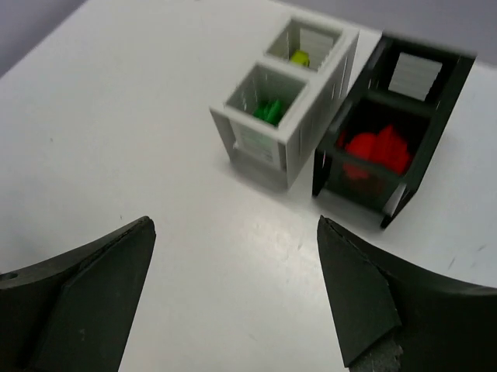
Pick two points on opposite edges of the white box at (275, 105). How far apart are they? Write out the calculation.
Real size ≈ 22.9 cm
Opposite edges: (243, 160), (327, 18)
Size in pixels = √((327 - 243)² + (160 - 18)²) = 165 px
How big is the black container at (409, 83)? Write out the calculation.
Real size ≈ 20.2 cm
Opposite edges: (352, 200), (424, 44)
Size in pixels = √((424 - 352)² + (200 - 44)²) = 172 px
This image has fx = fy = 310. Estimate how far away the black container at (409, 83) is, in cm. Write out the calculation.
Distance from the camera = focal length × real size / size in pixels = 310 × 20.2 / 172 = 36.4 cm
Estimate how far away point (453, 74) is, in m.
0.332
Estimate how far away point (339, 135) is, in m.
0.327
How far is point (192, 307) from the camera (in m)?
0.404
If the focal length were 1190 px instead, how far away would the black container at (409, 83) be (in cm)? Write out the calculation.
Distance from the camera = focal length × real size / size in pixels = 1190 × 20.2 / 172 = 139.8 cm
